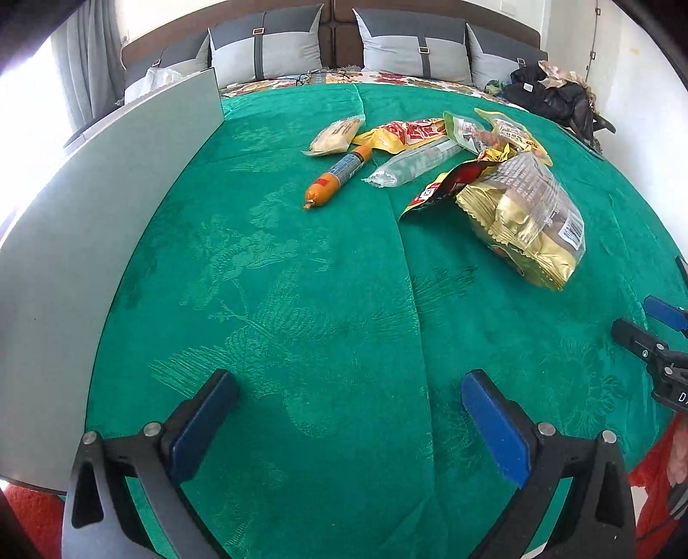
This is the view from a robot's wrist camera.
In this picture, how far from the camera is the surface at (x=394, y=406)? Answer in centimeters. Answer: The surface at (x=394, y=406) appears at a camera distance of 10.5 centimeters.
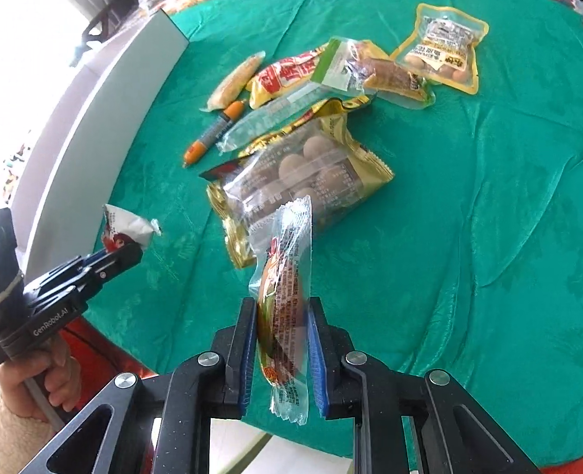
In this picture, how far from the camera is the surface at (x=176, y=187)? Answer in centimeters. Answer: The surface at (x=176, y=187) appears at a camera distance of 29.8 centimeters.
